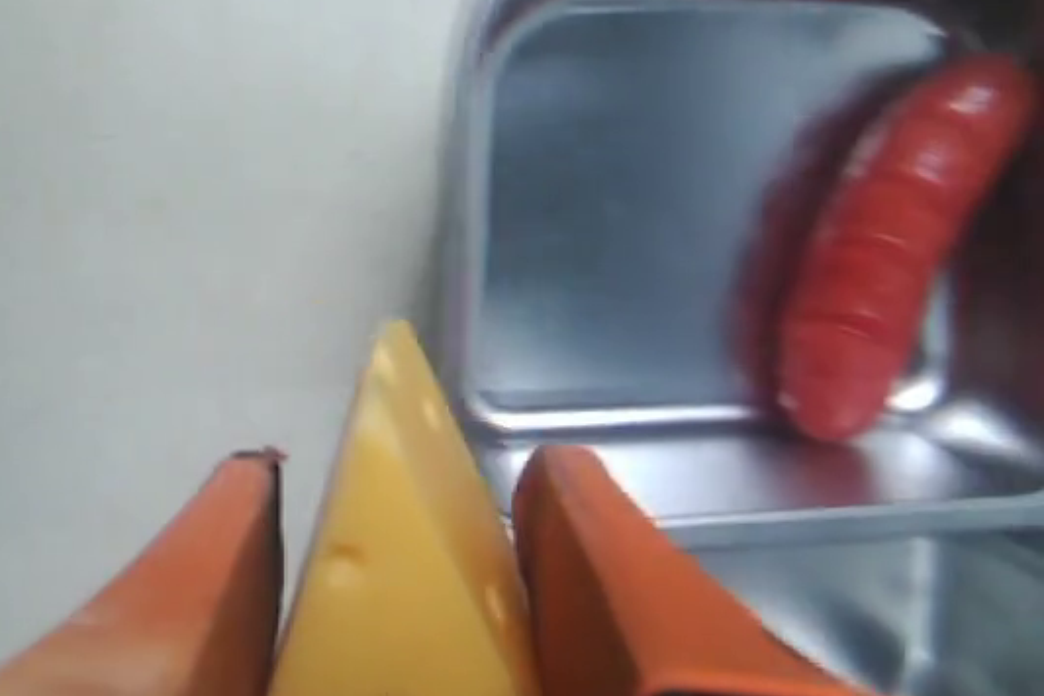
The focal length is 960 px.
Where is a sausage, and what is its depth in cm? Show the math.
Location: (919, 175)
Opposite edges: (794, 422), (984, 55)
Size in pixels = sqrt((984 - 794)^2 + (422 - 55)^2) = 413 px
True size: about 9.3 cm
Depth = focal length * true size / size in pixels = 960 * 9.3 / 413 = 21.6 cm
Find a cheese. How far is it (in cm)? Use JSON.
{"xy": [402, 675], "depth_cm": 9.5}
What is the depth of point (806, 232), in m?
0.234
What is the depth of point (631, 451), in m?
0.227
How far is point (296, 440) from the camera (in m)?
0.228
